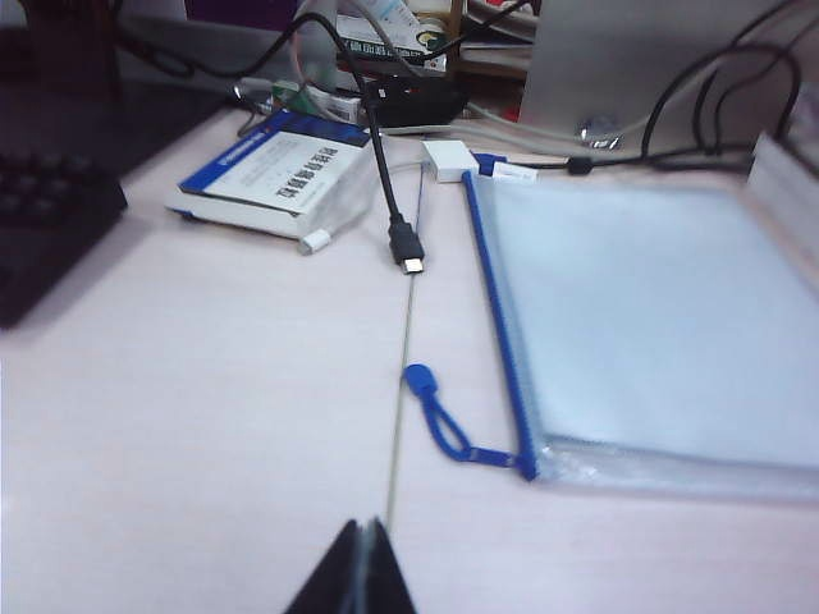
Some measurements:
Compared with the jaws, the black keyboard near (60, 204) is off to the left.
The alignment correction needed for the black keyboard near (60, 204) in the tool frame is 206 mm to the left and 34 mm down.
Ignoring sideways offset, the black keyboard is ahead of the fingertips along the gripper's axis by 265 mm.
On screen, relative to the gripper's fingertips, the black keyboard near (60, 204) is higher.
